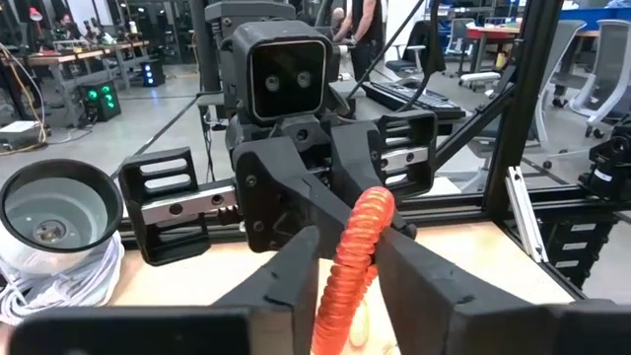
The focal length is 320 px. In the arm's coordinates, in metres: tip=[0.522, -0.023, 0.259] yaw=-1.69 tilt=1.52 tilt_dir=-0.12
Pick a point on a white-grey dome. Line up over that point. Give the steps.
White-grey dome: pixel (54, 211)
Going straight down, the gripper lands at: (347, 236)
Error right in the image ~ -0.332 m
Error up in the image ~ 0.241 m
Image right, in the arm's axes = (cos(yaw), sin(yaw)) = (cos(-1.69), sin(-1.69)) = (-0.119, -0.993)
Image up, in the arm's axes = (-sin(yaw), cos(yaw)) = (0.993, -0.119)
Move = error right * image right + error up * image up = -0.332 * (-0.119, -0.993) + 0.241 * (0.993, -0.119) = (0.279, 0.301) m
New position = tip + move = (0.522, -0.023) + (0.279, 0.301) = (0.801, 0.278) m
Distance to move = sqrt(0.279**2 + 0.301**2) = 0.410 m
Lined up to begin with (within 0.02 m)? 0.410 >= 0.02, so no
